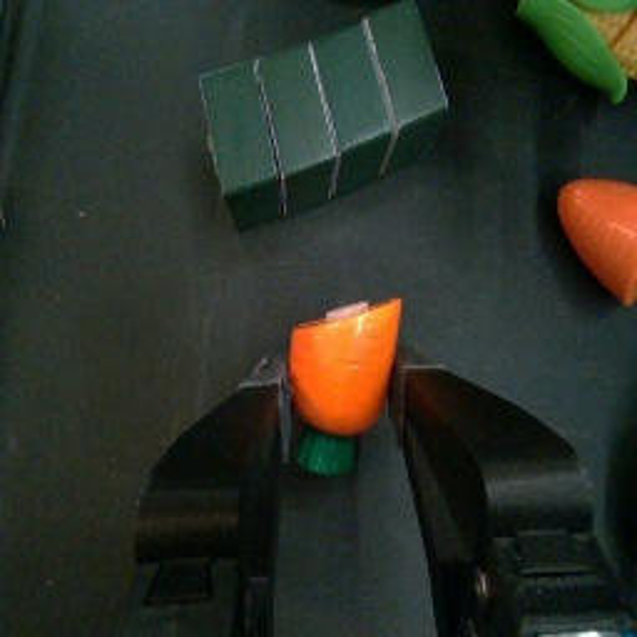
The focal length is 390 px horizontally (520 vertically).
the spot at pixel column 100, row 260 distance from lens = 18 cm
the spot at pixel column 568, row 469 camera range = 7 cm
depth reading for the spot at pixel column 543, row 339 = 19 cm
the spot at pixel column 100, row 46 camera distance = 19 cm
camera range to the spot at pixel column 603, row 421 = 18 cm
